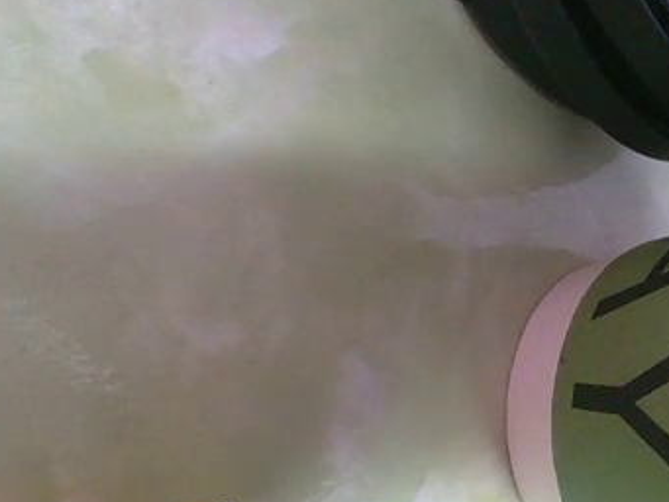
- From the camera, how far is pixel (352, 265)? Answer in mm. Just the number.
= 122
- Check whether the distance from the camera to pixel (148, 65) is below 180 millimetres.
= Yes.
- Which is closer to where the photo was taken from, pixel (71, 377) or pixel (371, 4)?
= pixel (71, 377)
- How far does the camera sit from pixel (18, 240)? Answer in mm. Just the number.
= 101
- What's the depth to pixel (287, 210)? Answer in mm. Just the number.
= 118
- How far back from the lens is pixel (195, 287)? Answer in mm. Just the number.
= 110
